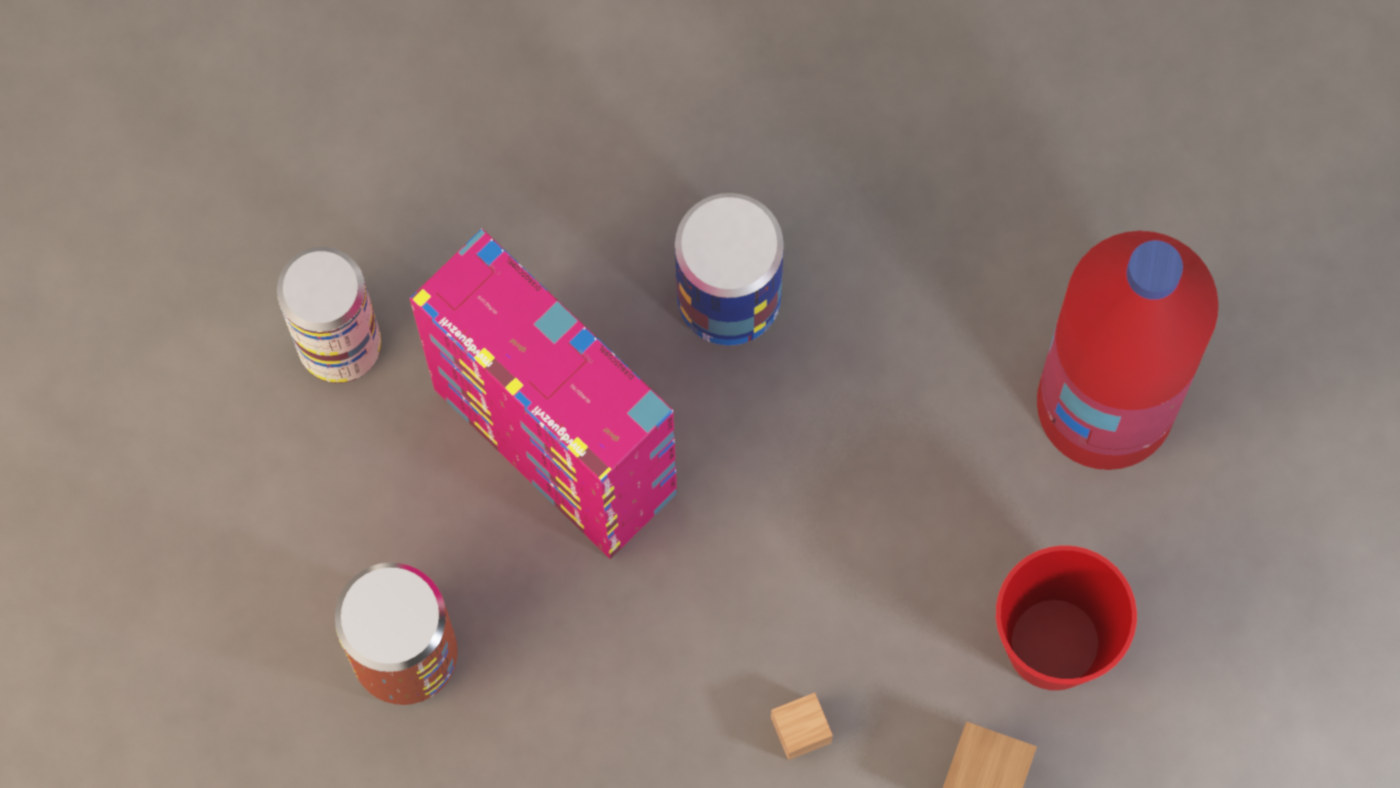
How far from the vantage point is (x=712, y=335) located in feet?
8.635

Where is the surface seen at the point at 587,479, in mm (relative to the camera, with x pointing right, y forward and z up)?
(-66, 2443, -50)

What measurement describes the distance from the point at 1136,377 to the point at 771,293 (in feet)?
0.894

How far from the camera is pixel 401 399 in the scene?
264.6 centimetres

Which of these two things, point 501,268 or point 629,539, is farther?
point 629,539

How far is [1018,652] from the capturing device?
8.530 feet

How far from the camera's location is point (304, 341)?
2558 mm

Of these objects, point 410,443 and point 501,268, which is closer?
point 501,268

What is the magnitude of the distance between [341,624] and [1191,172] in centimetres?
62.7

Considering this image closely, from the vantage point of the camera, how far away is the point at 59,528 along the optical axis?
2.627m

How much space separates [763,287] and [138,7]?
1.551ft

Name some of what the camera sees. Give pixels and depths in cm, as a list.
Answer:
- cup (1065,616): 260.5 cm

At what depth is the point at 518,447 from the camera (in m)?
2.557

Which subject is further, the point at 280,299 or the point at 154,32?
the point at 154,32

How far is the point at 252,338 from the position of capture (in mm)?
2656

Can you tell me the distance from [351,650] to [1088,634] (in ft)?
1.519

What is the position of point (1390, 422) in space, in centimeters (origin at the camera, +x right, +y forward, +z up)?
(43.5, 263.9, -1.8)

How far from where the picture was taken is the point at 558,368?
2426 millimetres
